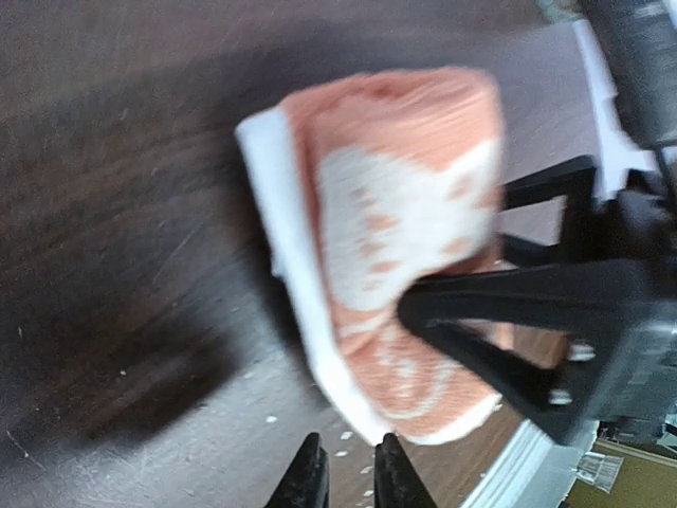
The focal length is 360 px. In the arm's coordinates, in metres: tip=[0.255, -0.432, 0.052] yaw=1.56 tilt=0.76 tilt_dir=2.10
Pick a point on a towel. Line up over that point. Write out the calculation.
Towel: pixel (372, 168)
Spot straight below the gripper: (279, 399)
Error right in the image ≈ -0.004 m
Error up in the image ≈ 0.075 m
Image right, in the arm's axes = (cos(yaw), sin(yaw)) = (cos(1.56), sin(1.56)) = (0.011, 1.000)
Image up, in the arm's axes = (-sin(yaw), cos(yaw)) = (-1.000, 0.011)
Move = error right · image right + error up · image up = -0.004 · (0.011, 1.000) + 0.075 · (-1.000, 0.011) = (-0.075, -0.003) m
New position = tip + move = (0.255, -0.432) + (-0.075, -0.003) = (0.180, -0.435) m
Distance to move = √((-0.075)² + (-0.003)²) = 0.075 m
Lined up before the move (within 0.02 m)? 0.075 ≥ 0.02, so no
